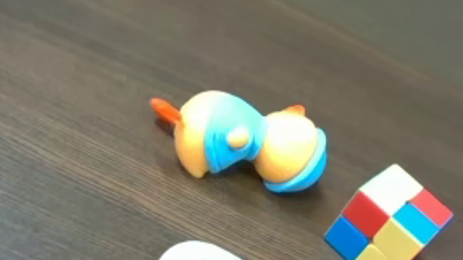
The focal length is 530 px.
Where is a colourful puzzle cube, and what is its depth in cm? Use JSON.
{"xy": [392, 218], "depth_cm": 31.1}
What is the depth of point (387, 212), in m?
0.313
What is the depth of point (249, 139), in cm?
32.2
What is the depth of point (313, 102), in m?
0.473
